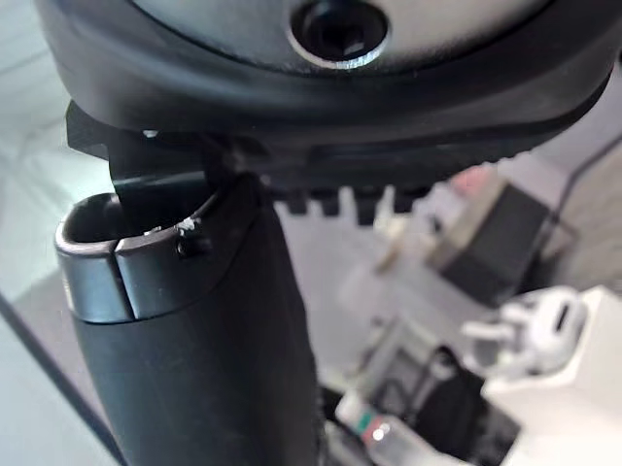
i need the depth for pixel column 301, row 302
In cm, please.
8.8 centimeters.

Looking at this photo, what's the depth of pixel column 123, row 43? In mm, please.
Its depth is about 49 millimeters.

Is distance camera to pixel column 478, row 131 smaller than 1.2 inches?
nope

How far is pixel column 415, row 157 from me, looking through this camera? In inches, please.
It's roughly 2.8 inches from the lens.

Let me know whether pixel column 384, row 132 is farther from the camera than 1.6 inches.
yep

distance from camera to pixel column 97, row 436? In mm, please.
The depth is 204 millimeters.

